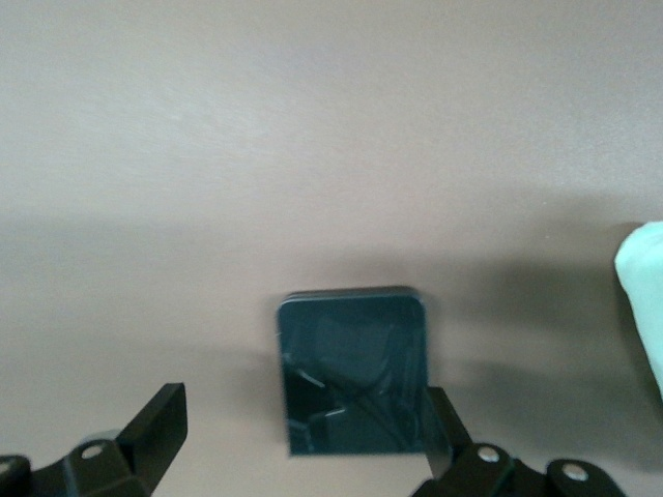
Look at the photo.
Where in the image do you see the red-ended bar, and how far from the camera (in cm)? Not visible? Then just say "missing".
missing

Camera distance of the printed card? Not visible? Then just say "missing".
missing

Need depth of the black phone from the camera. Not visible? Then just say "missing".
19.7 cm

